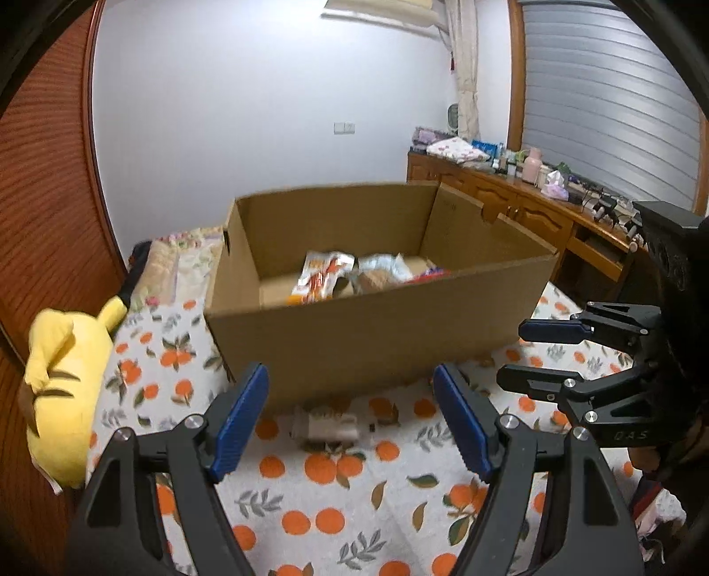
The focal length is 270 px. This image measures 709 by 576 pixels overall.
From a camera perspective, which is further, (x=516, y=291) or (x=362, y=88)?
(x=362, y=88)

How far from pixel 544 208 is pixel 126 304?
5.752 feet

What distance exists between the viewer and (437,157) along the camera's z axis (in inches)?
69.50

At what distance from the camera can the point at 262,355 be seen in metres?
0.160

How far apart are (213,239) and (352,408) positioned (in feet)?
3.728

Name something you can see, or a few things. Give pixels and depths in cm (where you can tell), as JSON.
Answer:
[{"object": "wooden sideboard", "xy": [532, 212], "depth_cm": 118.2}, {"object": "yellow plush toy", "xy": [67, 389]}, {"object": "open cardboard box", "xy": [377, 336], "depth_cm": 18.1}, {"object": "small white snack packet", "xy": [328, 428], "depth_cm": 19.2}]

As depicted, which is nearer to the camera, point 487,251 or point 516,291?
point 516,291

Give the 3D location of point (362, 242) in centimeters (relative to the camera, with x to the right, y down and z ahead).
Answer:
(1.4, -7.7, 40.0)

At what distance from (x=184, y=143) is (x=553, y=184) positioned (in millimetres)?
2314

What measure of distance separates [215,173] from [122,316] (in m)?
1.499

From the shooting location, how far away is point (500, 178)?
4.567ft

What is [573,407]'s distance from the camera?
3.92 inches

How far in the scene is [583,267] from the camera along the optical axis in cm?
117.1

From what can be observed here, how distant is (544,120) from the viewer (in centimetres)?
122.1

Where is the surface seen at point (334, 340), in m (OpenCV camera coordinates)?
(-0.012, 0.029, 0.170)

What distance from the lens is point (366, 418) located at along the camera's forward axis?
0.701ft

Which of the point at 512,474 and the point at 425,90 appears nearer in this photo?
the point at 512,474

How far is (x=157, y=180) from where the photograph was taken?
1.452 metres
